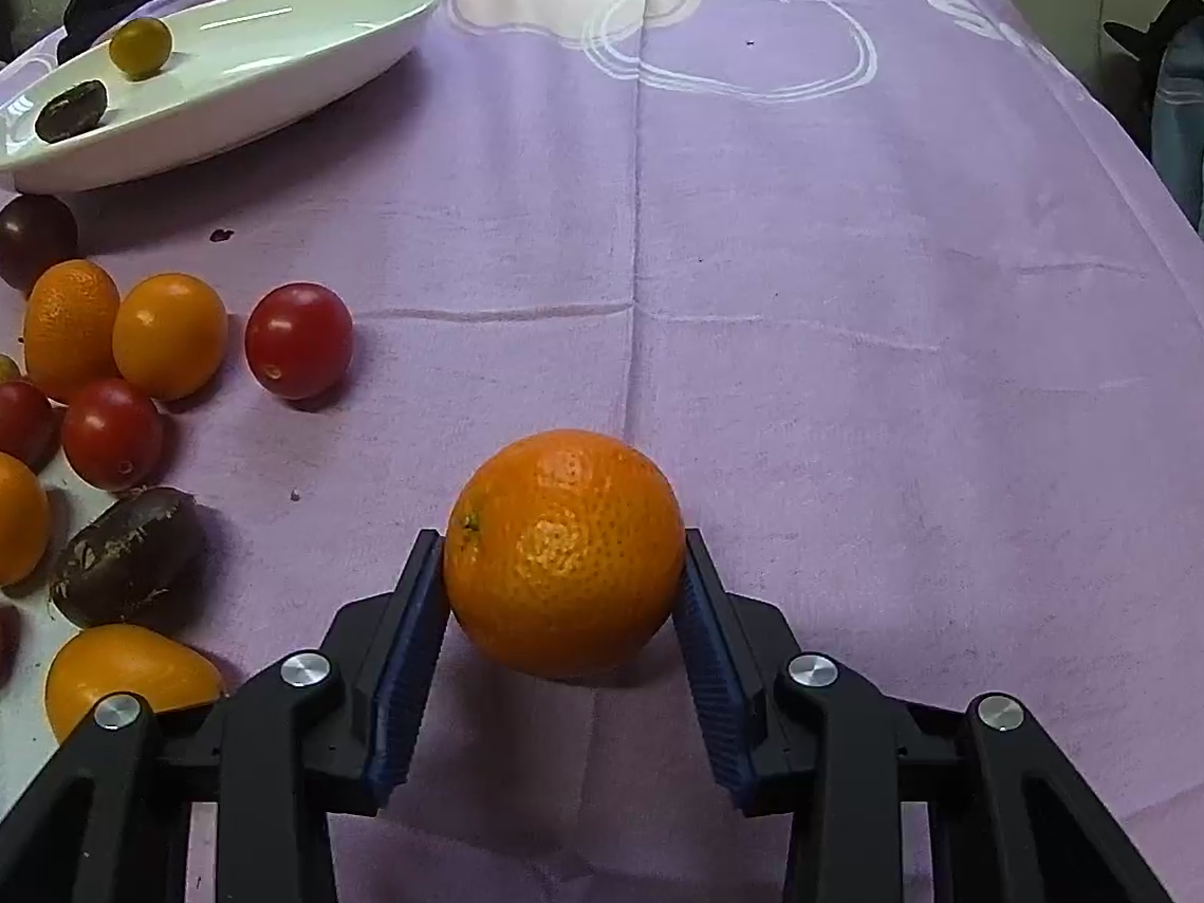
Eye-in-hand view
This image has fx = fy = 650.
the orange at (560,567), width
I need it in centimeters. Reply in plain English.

The span of the orange at (560,567) from edge to edge is 4 centimetres.

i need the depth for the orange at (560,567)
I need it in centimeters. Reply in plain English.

From the viewpoint of this photo, the orange at (560,567) is 10 centimetres away.

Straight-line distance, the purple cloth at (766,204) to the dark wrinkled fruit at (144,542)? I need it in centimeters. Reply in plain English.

The Euclidean distance from the purple cloth at (766,204) to the dark wrinkled fruit at (144,542) measures 20 centimetres.

